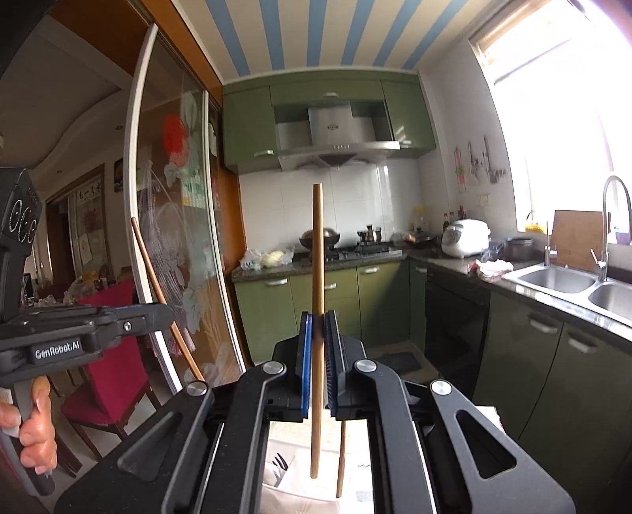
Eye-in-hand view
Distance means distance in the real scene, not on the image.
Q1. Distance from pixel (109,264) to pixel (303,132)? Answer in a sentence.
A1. distance from pixel (303,132) to pixel (109,264) is roughly 8.5ft

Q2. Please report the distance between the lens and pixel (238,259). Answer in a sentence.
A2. Measured from the camera, pixel (238,259) is 6.4ft away.

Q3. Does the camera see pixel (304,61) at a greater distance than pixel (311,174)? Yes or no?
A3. No.

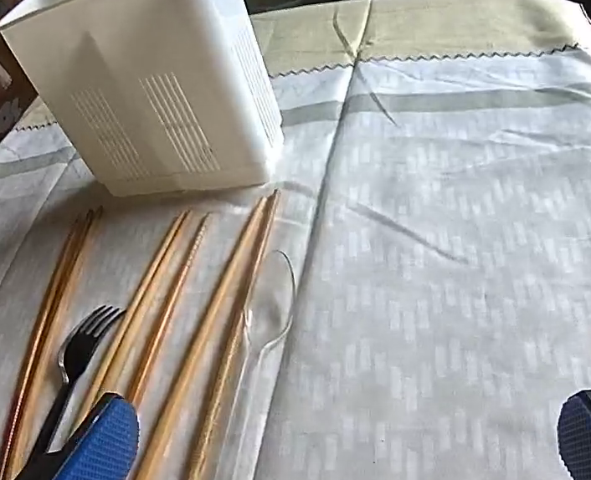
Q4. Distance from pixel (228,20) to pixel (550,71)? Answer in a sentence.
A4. distance from pixel (550,71) to pixel (228,20) is roughly 0.8ft

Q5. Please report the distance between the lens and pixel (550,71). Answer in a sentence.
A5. Measured from the camera, pixel (550,71) is 1.1ft away.

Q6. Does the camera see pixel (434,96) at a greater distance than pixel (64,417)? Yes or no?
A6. Yes.

